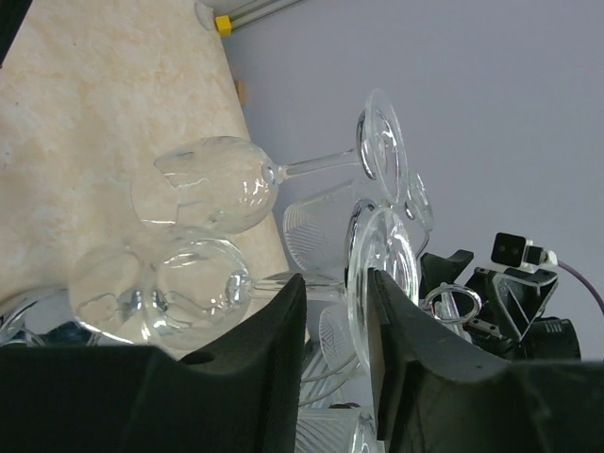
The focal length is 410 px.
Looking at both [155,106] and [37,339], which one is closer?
[37,339]

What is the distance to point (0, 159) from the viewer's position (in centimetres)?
38.7

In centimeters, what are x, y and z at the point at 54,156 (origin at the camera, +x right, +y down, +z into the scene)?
(-24.9, -7.1, 43.5)

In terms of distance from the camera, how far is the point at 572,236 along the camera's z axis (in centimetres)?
71.5

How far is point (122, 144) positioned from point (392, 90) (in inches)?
20.12

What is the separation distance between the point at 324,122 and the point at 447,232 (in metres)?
0.344

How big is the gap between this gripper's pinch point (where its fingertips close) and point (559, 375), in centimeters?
11.8

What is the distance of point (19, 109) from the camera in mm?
414

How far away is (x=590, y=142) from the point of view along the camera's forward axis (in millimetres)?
677

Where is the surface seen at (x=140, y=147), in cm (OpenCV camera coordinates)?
(-20.9, -10.2, 55.1)

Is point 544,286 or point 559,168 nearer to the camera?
point 544,286

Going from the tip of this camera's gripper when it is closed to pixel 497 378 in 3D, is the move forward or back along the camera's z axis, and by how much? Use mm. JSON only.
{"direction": "back", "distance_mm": 113}

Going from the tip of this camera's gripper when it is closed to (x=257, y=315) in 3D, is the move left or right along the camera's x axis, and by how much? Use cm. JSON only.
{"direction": "left", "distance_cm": 2.5}

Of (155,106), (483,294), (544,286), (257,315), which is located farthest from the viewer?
(155,106)

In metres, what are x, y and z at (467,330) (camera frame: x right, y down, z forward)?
(0.184, 0.116, 0.437)

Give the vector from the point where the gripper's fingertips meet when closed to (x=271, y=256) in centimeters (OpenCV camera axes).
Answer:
(-7.2, 3.9, 65.7)

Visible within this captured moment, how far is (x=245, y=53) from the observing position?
892mm

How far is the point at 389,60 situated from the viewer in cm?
78.6

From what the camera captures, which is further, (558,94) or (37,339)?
(558,94)

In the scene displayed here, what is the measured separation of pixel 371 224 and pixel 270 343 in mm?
85

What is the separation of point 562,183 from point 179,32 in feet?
2.378

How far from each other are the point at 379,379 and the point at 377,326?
0.044 ft

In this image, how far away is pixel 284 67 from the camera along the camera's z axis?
2.847 feet

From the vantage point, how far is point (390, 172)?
0.239 metres

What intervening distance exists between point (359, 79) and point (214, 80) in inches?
11.04

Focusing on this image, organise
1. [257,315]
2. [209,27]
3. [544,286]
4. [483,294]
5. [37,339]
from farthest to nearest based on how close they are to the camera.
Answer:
[209,27] → [483,294] → [544,286] → [37,339] → [257,315]

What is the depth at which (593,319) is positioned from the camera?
0.727 meters
